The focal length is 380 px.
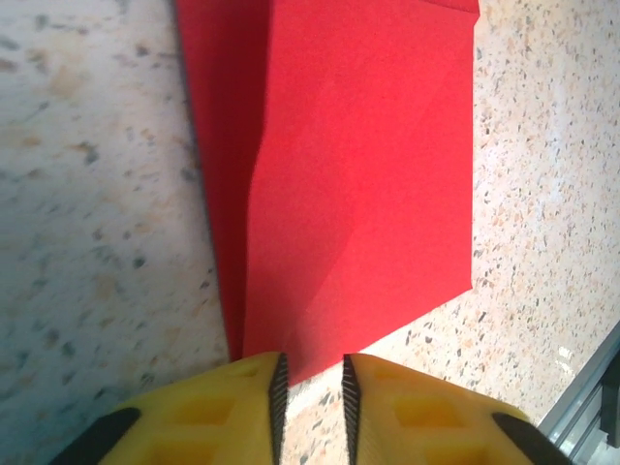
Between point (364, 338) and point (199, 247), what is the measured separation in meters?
0.059

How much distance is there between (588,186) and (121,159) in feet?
0.713

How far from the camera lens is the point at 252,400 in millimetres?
66

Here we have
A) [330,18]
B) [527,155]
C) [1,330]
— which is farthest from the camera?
[527,155]

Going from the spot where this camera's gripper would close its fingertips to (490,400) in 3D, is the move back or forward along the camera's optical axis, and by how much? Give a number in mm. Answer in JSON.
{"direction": "back", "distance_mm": 27}

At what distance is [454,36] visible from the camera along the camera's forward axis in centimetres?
11.2

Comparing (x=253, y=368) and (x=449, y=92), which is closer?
(x=253, y=368)

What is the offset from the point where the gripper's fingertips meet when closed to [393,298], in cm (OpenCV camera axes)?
(2.4, -1.4, 2.2)

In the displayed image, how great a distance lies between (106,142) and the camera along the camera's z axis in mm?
65

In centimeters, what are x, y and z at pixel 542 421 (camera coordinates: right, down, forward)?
(13.1, 10.7, 21.1)

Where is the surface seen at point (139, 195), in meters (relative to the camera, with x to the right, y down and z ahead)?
(-0.032, -0.007, 0.070)

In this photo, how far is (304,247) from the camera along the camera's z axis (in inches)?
3.66

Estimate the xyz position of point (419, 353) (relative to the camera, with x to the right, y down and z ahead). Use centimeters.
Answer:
(3.8, 4.2, 12.9)

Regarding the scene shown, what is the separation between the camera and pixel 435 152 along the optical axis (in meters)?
0.116

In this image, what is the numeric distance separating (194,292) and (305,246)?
29 millimetres

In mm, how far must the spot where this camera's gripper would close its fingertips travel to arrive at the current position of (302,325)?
11

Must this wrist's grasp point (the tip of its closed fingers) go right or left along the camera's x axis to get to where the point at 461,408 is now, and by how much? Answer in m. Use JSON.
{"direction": "right", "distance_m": 0.025}

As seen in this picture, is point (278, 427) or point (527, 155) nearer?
point (278, 427)

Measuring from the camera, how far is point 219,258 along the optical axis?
0.264 feet

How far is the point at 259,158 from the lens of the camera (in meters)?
0.079

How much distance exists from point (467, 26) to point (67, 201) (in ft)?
0.391

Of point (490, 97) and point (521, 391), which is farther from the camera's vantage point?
point (521, 391)

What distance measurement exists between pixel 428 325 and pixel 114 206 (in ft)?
0.345

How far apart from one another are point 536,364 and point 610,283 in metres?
0.099

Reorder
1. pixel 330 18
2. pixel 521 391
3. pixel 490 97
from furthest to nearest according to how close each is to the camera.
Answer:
pixel 521 391
pixel 490 97
pixel 330 18

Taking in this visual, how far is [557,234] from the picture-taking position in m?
0.180

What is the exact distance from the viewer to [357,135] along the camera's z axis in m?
0.096
